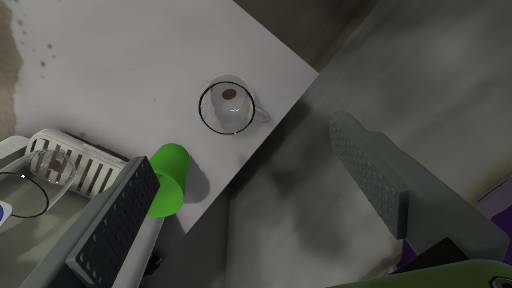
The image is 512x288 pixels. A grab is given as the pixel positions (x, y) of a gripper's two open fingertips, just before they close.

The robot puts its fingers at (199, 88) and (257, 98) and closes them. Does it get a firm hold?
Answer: Yes

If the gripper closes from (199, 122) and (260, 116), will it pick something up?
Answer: Yes

